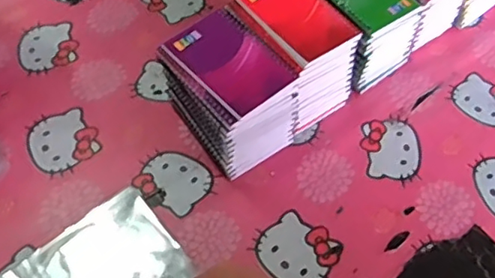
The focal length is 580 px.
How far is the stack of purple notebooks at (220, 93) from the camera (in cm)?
64.5
